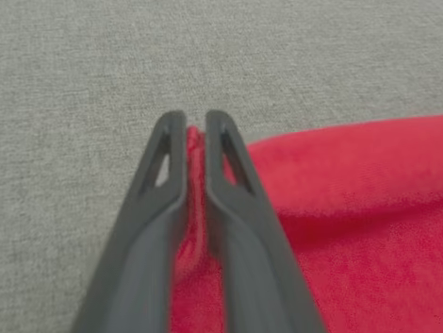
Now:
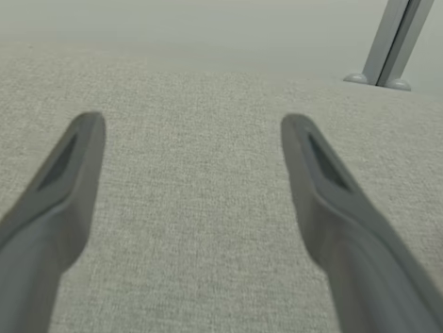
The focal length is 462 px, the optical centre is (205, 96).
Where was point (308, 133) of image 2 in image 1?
moved
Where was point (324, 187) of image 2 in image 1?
on the gripper
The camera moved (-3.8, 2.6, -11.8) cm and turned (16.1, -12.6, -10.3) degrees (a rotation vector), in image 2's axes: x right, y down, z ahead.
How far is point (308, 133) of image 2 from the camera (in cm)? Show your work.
Same point in image 1: it moved, so can't triangulate
Estimated depth: about 9.6 cm
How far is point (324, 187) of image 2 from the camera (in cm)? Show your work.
Same point in image 1: it moves with the camera, so can't triangulate
Estimated depth: about 8.2 cm
